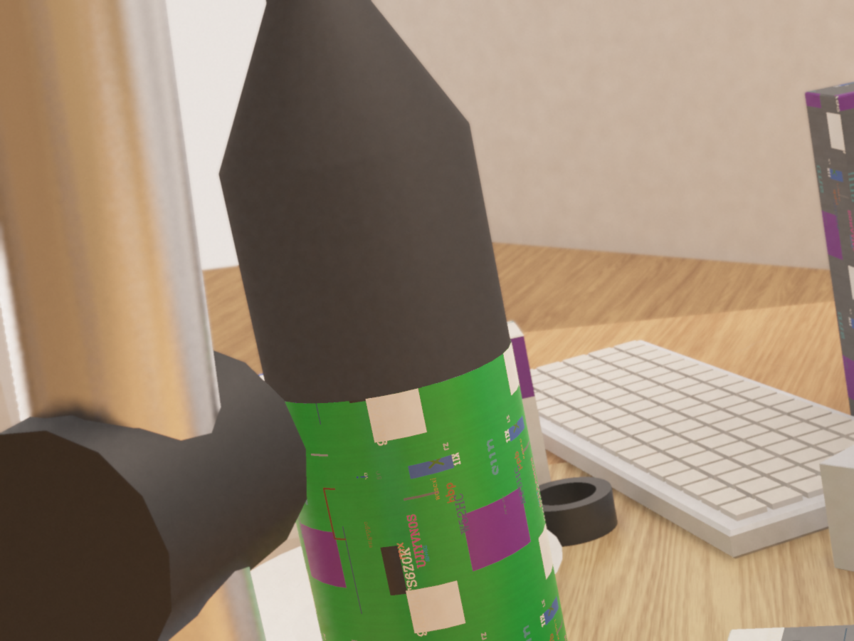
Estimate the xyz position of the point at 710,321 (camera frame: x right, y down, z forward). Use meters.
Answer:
(0.206, 0.001, 1.175)

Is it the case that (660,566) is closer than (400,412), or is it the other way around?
(400,412)

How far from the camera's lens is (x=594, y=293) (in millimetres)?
4368

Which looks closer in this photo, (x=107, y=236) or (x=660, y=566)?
(x=107, y=236)

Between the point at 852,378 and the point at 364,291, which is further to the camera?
the point at 852,378

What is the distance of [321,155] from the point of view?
0.52 meters

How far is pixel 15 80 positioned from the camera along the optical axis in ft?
1.05

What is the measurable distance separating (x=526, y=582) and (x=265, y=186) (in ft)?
0.54

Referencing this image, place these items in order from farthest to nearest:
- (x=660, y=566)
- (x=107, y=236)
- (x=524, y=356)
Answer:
(x=524, y=356)
(x=660, y=566)
(x=107, y=236)

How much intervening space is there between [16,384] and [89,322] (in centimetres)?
2.7

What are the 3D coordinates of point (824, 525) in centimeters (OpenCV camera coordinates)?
(18.4, 9.5, 75.1)

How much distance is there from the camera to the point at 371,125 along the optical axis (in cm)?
51.8

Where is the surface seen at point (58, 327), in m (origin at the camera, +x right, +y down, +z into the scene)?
(-0.076, 0.001, 0.334)

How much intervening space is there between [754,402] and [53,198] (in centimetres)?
64.9

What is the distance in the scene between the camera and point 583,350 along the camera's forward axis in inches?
45.92

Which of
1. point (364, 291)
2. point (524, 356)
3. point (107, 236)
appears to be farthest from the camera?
point (524, 356)

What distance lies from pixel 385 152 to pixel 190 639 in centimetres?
20.8

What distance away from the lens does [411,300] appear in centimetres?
52.5

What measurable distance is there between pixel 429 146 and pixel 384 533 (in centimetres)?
13.0

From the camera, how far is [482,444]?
0.54m

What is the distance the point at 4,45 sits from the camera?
0.32 metres

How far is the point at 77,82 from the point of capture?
32.1 cm

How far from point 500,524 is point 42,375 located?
0.800ft
